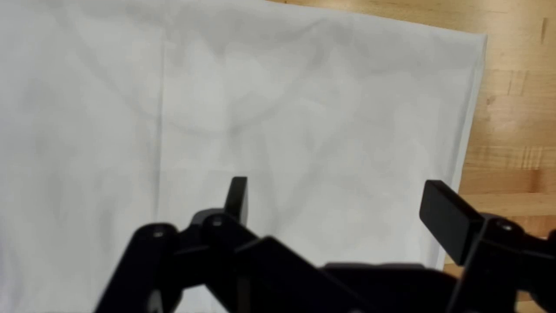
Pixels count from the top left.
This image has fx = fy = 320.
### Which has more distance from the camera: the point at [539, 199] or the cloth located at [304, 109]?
the point at [539, 199]

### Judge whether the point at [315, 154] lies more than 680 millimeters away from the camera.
no

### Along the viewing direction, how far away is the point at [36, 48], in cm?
26.5 centimeters

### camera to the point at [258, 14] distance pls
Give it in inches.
11.2 inches

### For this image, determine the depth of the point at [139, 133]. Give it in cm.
28.5 centimeters

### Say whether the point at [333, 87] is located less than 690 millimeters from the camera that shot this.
yes

